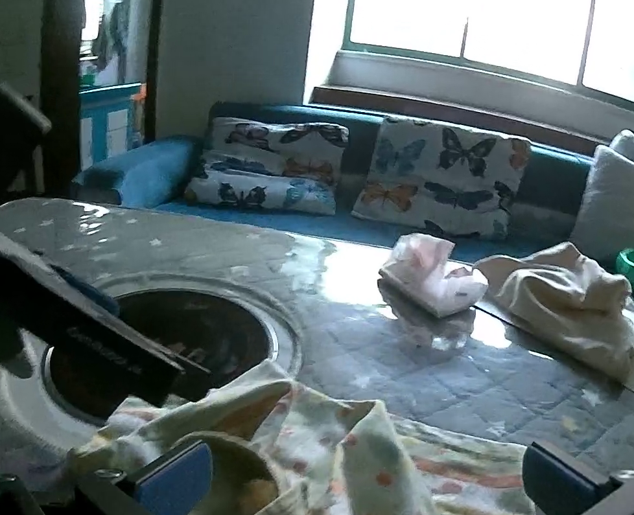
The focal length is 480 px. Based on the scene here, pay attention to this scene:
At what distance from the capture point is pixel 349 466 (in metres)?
0.26

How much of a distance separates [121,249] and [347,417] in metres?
0.45

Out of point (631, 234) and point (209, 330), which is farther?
point (631, 234)

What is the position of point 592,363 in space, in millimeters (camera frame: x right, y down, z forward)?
(301, 110, 458)

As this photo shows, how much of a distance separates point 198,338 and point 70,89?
2.76m

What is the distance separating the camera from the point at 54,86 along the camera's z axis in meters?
2.46

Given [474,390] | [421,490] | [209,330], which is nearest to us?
[421,490]

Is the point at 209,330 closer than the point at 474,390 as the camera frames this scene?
No

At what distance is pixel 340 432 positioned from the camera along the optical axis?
34.2 centimetres

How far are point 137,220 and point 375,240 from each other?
40.07 inches

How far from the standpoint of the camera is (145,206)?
1.71 meters

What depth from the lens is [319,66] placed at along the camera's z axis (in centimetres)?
228.1

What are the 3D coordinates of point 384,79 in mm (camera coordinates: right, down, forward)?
(353, -1003, 2548)

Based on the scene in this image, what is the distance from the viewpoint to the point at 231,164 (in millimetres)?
1933

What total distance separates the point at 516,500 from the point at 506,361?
7.96 inches

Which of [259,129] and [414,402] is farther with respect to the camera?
[259,129]

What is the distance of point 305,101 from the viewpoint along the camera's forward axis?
215.0cm

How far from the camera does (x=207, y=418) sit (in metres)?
0.30

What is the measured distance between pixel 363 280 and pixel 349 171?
144.6 centimetres

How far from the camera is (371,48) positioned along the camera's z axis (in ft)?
8.66

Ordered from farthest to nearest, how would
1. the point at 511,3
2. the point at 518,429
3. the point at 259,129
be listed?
the point at 511,3, the point at 259,129, the point at 518,429

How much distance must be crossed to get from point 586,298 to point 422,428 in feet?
0.99

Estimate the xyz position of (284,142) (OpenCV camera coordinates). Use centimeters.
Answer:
(-13.7, -47.9, 196.2)
